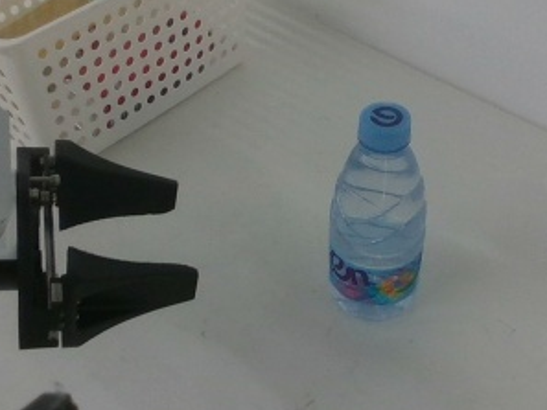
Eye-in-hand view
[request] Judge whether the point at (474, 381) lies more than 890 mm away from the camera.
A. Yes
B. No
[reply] B.
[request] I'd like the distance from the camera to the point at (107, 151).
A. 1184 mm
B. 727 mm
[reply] B.
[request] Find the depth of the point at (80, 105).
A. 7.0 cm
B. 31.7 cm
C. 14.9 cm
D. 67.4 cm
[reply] D.
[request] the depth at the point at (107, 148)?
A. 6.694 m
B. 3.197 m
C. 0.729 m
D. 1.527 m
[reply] C.
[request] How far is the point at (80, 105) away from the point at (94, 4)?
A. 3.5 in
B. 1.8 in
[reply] A.
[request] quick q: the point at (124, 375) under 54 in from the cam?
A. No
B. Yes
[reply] B.
